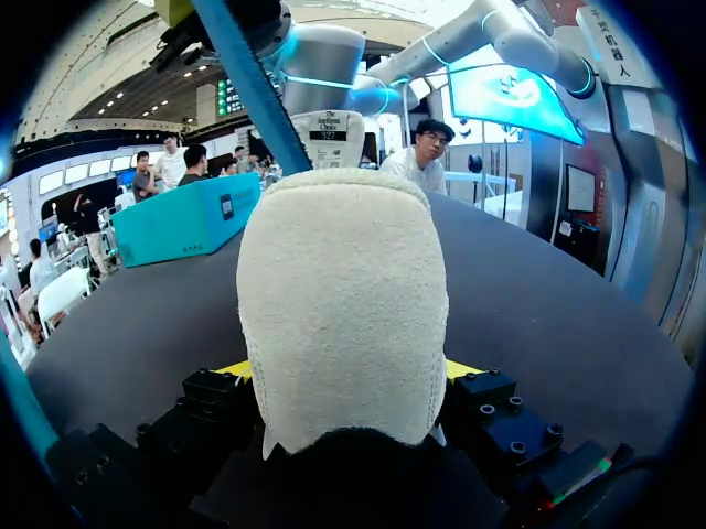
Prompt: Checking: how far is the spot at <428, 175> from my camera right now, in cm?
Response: 127.0

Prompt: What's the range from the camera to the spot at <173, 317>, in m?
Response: 0.203

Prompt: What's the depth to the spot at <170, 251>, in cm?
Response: 37.2

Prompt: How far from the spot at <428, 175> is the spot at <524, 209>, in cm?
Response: 97.7

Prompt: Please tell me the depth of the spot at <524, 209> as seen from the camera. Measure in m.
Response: 1.474

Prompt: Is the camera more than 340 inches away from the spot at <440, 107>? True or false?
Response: false

